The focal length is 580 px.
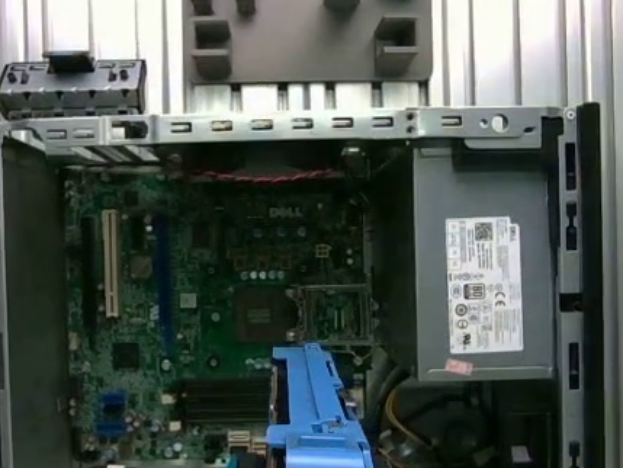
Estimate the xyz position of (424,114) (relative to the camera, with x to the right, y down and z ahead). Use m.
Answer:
(0.061, -0.065, 0.320)

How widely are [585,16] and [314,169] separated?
0.33 meters

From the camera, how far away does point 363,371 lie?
470mm

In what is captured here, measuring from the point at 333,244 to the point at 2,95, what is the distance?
0.854ft

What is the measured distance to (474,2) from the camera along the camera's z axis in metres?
0.50

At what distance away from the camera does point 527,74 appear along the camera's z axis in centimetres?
50.5

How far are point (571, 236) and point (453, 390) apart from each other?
203mm

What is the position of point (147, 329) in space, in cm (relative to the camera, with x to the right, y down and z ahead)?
(-13.4, 7.8, 46.0)

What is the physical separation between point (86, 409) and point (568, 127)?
1.329 feet

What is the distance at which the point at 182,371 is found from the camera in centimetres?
46.0

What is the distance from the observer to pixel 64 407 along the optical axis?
0.44m

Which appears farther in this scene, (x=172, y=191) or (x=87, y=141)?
(x=172, y=191)

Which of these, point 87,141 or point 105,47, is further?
point 105,47

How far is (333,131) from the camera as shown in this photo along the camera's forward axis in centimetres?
31.6

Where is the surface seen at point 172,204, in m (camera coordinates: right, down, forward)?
(-0.114, -0.024, 0.464)

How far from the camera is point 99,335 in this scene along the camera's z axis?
0.46m

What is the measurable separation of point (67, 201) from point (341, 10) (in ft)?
0.91

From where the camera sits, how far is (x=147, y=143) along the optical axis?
31.1cm

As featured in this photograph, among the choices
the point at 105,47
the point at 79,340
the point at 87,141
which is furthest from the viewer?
the point at 105,47

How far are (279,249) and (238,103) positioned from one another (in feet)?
0.43

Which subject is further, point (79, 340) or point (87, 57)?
point (79, 340)

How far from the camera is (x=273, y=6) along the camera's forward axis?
485 millimetres

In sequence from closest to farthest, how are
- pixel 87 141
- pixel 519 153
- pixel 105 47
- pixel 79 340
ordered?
pixel 87 141
pixel 519 153
pixel 79 340
pixel 105 47
